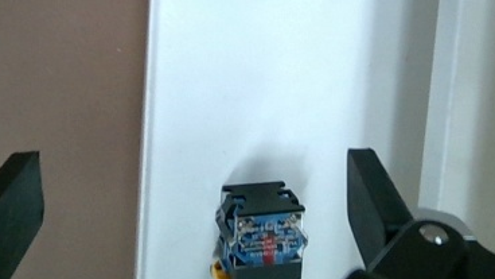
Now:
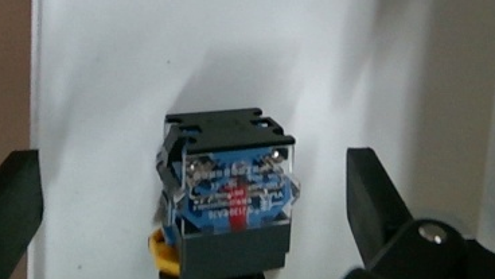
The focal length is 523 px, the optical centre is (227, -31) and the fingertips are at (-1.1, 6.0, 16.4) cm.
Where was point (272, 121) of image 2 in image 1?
[291, 193]
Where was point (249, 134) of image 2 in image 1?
[276, 203]
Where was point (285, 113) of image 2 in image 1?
[300, 189]
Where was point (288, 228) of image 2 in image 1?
[300, 265]
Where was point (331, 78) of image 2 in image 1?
[330, 165]
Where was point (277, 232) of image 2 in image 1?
[293, 267]
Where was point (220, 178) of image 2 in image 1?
[257, 231]
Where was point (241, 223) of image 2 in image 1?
[270, 260]
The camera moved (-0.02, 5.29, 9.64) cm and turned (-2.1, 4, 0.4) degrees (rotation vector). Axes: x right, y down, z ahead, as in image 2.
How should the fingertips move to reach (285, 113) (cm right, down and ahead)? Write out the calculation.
In image 1: (300, 189)
Lens distortion: small
Without the rotation = (300, 189) rotated by (2.1, -4, -0.4) degrees = (264, 165)
Shift in y = 165 - 113 = 52 px
Pixels from centre = 165 - (-31) = 196 px
Depth = (focal length * move down - pixels from centre * move ahead) / shift = (523 * 5.29 - 196 * 9.64) / 52 = (2766.67 - 1889.44) / 52 = 877.23 / 52 = 16.9 cm
Right of the camera = (x - centre x) * depth / focal length = (285 - 227) * 16.9 / 523 = 1.9 cm
Down from the camera = (y - centre y) * depth / focal length = (113 - (-31)) * 16.9 / 523 = 4.7 cm
From the fingertips = (right, down, depth) - fingertips = (1.9, 4.7, 16.9) - (-1.1, 6.0, 16.4) = (3.0, -1.3, 0.5) cm
Between the fingers? maybe
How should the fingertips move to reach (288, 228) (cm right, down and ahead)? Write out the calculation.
In image 1: (300, 265)
Lens distortion: small
Without the rotation = (300, 265) rotated by (2.1, -4, -0.4) degrees = (264, 238)
Shift in x = 264 - 288 = -24 px
Pixels from centre = 264 - 227 = 37 px
Depth = (focal length * move right - pixels from centre * move ahead) / shift = (523 * (-0.02) - 37 * 9.64) / (-24) = (-10.46 - 356.68) / (-24) = -367.14 / (-24) = 15.3 cm
Right of the camera = (x - centre x) * depth / focal length = (288 - 227) * 15.3 / 523 = 1.8 cm
Down from the camera = (y - centre y) * depth / focal length = (228 - (-31)) * 15.3 / 523 = 7.6 cm
From the fingertips = (right, down, depth) - fingertips = (1.8, 7.6, 15.3) - (-1.1, 6.0, 16.4) = (2.9, 1.6, -1.1) cm
Between the fingers? maybe
